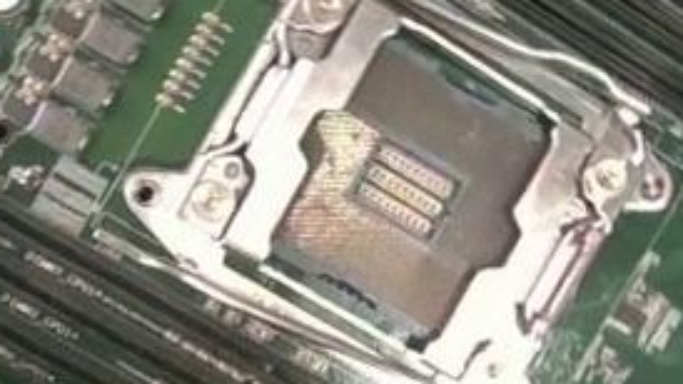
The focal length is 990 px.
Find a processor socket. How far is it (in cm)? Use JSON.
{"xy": [410, 183], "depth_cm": 21.0}
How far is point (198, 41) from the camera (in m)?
0.206
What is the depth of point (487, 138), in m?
0.209
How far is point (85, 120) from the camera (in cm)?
20.4
